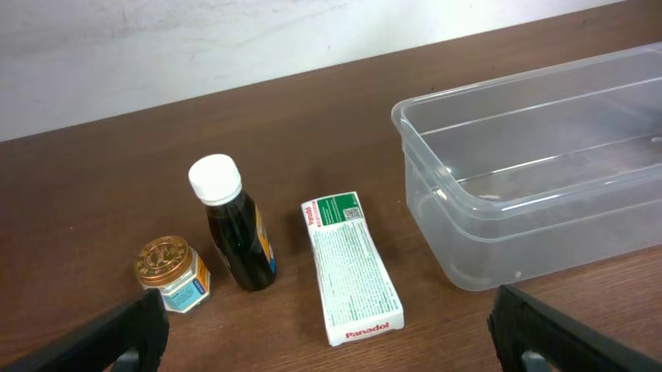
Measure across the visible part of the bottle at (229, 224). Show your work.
Actual span ≈ 3.5 cm
Edge pixels: (211, 232), (259, 212)
Apparent span = √((259 − 211)² + (232 − 212)²) = 52 px
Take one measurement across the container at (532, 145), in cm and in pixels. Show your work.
Actual span ≈ 15.5 cm
Edge pixels: (523, 74), (566, 266)
Apparent span = √((566 − 523)² + (266 − 74)²) = 197 px
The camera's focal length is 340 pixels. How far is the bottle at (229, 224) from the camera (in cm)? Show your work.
Depth = focal length × actual span / apparent span = 340 × 3.5 / 52 = 22.9 cm
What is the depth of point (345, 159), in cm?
38.7
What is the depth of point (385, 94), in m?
0.497
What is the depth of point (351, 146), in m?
0.408
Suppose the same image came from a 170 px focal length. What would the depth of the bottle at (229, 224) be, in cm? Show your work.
Depth = focal length × actual span / apparent span = 170 × 3.5 / 52 = 11.4 cm
